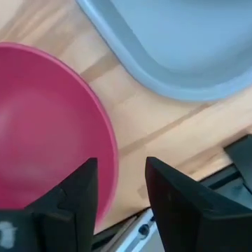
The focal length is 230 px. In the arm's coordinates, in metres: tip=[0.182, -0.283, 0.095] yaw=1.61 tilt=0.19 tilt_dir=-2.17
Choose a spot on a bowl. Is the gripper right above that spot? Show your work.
Bowl: pixel (4, 133)
Going straight down, the gripper lands at: (132, 121)
Error right in the image ~ -0.135 m
Error up in the image ~ -0.017 m
Image right, in the arm's axes = (cos(yaw), sin(yaw)) = (cos(1.61), sin(1.61)) = (-0.039, 0.999)
Image up, in the arm's axes = (-sin(yaw), cos(yaw)) = (-0.999, -0.039)
Move = error right * image right + error up * image up = -0.135 * (-0.039, 0.999) + (-0.017) * (-0.999, -0.039) = (0.022, -0.134) m
New position = tip + move = (0.182, -0.283) + (0.022, -0.134) = (0.204, -0.417) m
Length of the move = sqrt(0.022**2 + (-0.134)**2) = 0.136 m
Lined up (within 0.02 m)? 0.136 >= 0.02, so no
